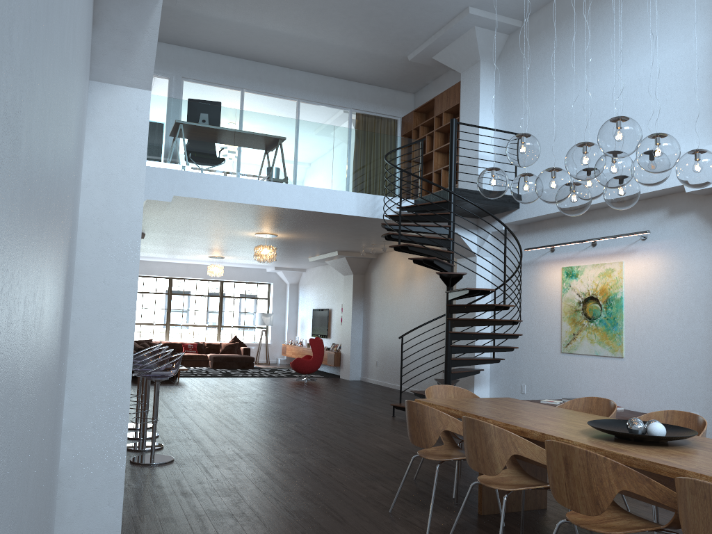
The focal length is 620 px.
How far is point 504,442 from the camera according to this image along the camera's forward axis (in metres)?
3.46

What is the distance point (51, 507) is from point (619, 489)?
7.81 ft

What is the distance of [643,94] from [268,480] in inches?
249

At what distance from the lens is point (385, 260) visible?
46.1 ft

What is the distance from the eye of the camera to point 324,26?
1043cm

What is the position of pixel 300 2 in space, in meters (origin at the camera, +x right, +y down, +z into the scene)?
(-0.87, -4.15, 9.67)

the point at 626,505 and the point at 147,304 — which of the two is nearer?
the point at 626,505

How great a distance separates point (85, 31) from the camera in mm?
2204

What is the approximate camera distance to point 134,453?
6.10 metres

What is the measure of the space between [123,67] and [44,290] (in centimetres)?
230

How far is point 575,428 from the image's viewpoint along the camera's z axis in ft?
12.8

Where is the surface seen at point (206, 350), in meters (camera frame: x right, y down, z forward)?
(-4.31, 2.42, 17.83)

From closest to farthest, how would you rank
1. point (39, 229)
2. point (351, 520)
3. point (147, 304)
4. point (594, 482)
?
point (39, 229)
point (594, 482)
point (351, 520)
point (147, 304)

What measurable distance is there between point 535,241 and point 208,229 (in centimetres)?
585

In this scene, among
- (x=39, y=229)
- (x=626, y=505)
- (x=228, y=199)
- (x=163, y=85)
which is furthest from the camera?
(x=163, y=85)

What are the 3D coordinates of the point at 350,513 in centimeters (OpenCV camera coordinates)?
(-4, 177, 444)

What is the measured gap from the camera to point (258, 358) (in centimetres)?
1892

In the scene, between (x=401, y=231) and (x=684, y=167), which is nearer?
(x=684, y=167)

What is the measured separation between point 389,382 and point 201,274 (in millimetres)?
8061

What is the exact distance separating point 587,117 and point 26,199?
345 inches

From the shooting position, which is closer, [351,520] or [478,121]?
[351,520]

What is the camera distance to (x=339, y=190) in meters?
9.30

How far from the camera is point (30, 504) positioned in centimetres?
121
